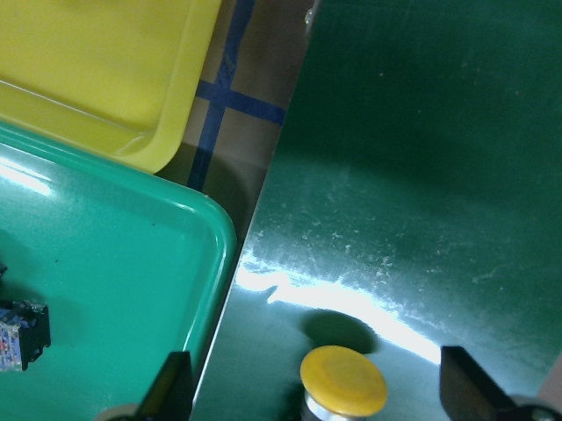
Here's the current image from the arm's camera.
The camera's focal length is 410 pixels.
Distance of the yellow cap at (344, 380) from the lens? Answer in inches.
About 6.9 in
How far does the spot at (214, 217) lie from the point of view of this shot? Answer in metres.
About 0.219 m
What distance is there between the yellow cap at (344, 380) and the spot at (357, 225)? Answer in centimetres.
About 6.6 cm
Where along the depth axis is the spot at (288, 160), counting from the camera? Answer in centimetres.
About 17.2 cm
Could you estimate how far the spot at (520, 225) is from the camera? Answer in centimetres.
About 16.8 cm
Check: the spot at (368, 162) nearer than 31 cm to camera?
Yes
